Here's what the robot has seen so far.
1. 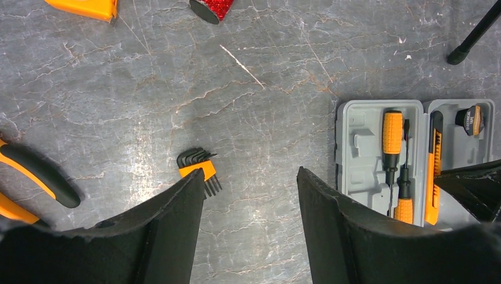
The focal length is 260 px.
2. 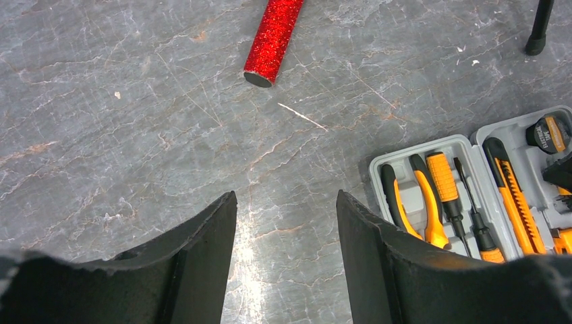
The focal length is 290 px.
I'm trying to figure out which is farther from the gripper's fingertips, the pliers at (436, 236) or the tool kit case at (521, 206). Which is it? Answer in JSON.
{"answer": "tool kit case"}
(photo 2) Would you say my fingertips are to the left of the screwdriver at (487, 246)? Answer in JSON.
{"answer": true}
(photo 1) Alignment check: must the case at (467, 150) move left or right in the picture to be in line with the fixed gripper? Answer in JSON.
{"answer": "left"}
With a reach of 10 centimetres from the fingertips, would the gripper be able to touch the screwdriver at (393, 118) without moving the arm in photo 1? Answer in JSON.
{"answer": false}
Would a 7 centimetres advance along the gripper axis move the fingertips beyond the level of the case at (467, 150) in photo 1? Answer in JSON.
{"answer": false}
